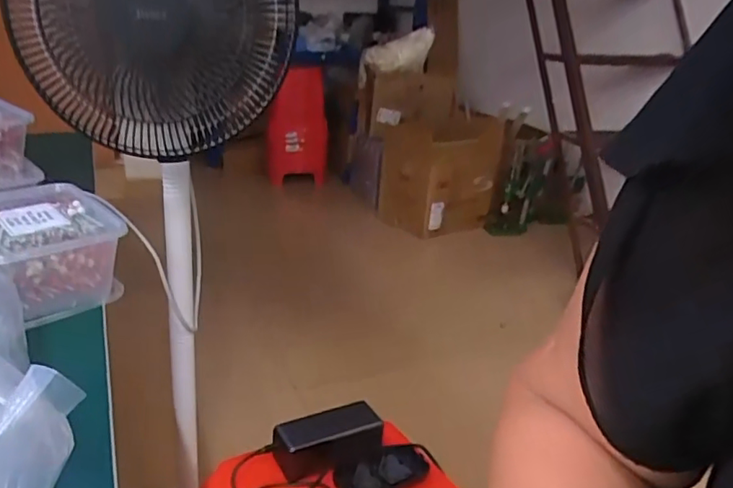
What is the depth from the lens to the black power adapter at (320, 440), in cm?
69.4
